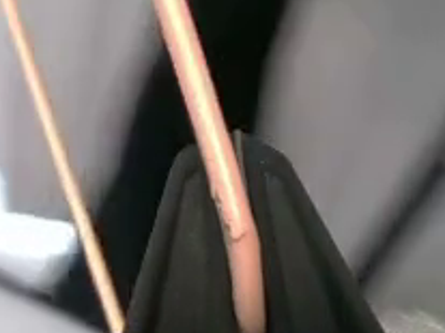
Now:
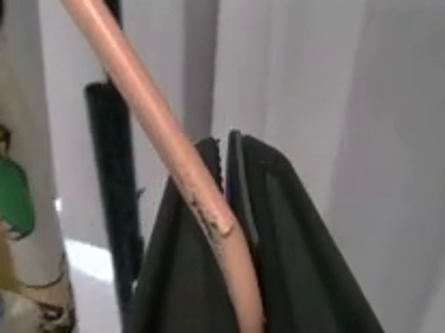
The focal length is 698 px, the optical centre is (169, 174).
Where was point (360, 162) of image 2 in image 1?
out of view
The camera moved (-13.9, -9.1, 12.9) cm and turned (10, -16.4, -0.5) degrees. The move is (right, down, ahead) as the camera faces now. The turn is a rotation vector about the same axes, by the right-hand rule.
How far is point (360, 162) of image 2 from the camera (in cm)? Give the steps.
In image 1: out of view, so can't triangulate
Depth ≈ 88.2 cm
